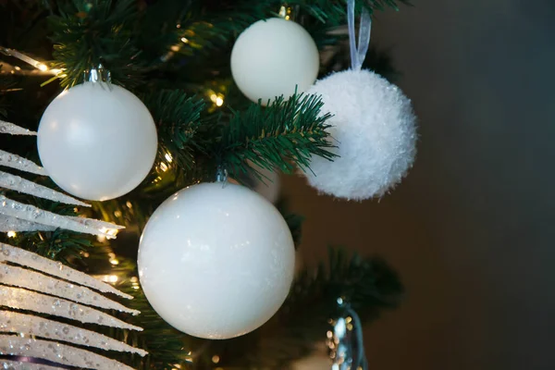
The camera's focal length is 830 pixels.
**What is the longest measurement of the fuzzy white pom-pom? Round it.**
~7cm.

**Guess how far the fuzzy white pom-pom is from the lens. Round it.**
~45cm.

**Could you tell me the width of the green pine branch located at (277, 135)? Round it.**
~4cm.

**Does the width of the white christmas bauble located at (215, 260) exceed 5cm? (Y/N)**
Y.

**distance camera the green pine branch located at (277, 135)
Round it.**
~44cm.

**Estimate the distance that separates the green pine branch located at (277, 135) and the fuzzy white pom-pom located at (364, 135). Round it.**
~5cm.

